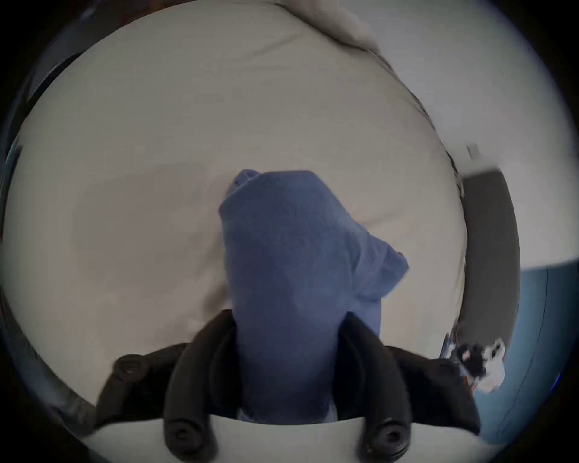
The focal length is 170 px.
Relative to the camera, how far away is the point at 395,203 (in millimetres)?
274

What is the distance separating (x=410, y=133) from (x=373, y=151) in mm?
329

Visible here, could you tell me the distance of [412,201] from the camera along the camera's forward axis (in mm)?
316

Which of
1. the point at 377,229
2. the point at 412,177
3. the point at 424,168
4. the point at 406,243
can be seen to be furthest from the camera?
the point at 424,168

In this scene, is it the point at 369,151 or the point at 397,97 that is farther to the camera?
the point at 397,97

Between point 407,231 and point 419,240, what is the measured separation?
0.216 feet

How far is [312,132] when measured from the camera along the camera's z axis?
20.5cm

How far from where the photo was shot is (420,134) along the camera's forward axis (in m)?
0.483

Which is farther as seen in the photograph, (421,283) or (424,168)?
(424,168)

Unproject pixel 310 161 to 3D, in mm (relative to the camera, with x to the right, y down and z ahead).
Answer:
(25, -86, 197)

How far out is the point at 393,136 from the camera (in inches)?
12.74

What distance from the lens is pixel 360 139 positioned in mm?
250

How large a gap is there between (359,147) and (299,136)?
0.111 meters

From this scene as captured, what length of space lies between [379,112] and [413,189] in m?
0.205

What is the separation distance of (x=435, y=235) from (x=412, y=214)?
0.181m

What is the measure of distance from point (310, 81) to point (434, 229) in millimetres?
488

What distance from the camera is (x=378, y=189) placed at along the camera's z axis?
0.823 feet

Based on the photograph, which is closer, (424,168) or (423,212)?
(423,212)

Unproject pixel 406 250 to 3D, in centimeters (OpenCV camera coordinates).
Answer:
(22.6, 3.5, 28.1)

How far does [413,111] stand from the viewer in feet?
1.714

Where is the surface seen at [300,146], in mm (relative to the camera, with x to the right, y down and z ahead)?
(13, -105, 194)

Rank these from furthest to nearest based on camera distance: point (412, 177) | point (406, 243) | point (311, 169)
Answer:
point (412, 177)
point (406, 243)
point (311, 169)

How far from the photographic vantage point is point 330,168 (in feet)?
0.686
